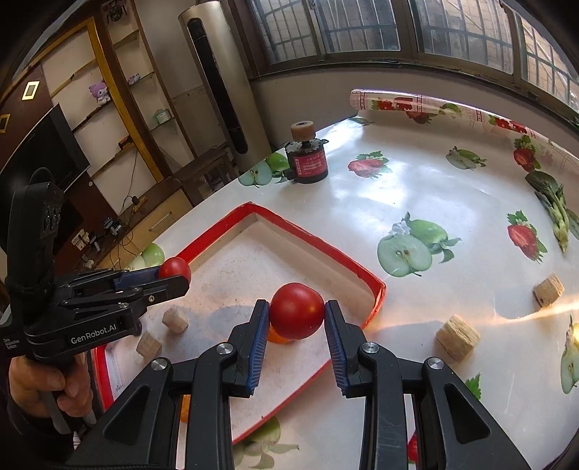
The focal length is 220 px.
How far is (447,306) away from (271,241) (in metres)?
0.204

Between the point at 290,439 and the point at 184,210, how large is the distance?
180.9 centimetres

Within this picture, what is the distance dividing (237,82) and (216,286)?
1.842 m

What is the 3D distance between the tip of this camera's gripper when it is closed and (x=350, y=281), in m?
0.091

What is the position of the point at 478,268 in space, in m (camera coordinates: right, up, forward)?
(0.191, -0.020, 0.174)

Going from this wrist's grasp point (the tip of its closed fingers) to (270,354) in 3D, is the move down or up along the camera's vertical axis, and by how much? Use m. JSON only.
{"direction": "down", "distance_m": 0.054}

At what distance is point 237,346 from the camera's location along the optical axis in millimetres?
83

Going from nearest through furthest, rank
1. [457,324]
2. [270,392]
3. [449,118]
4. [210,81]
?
[457,324] → [270,392] → [449,118] → [210,81]

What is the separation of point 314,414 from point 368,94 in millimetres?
536

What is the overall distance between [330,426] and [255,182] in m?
0.345

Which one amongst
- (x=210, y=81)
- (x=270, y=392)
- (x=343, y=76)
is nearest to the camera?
(x=270, y=392)

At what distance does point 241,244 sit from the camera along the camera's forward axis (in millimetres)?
274

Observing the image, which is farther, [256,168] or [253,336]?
[256,168]

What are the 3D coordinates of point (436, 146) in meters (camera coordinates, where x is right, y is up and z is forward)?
(0.276, 0.202, 0.339)

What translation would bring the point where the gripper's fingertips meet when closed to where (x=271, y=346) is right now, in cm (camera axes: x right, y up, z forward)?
(-2.2, -4.9, 5.2)

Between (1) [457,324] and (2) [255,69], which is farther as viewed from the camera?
(2) [255,69]

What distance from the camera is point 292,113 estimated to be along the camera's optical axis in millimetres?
1600

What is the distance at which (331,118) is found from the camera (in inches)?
55.39

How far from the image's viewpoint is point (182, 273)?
176mm

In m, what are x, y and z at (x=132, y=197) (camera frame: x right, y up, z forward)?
(-1.357, 0.426, 1.456)

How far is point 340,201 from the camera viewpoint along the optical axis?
0.289 m

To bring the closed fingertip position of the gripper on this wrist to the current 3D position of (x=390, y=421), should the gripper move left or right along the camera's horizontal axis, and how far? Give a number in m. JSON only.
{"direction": "right", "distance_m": 0.025}

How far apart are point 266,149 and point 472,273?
6.710 feet

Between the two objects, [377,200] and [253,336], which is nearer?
[253,336]

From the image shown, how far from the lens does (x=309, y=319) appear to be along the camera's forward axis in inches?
4.46

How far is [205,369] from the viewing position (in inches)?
2.55

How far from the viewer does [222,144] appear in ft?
6.325
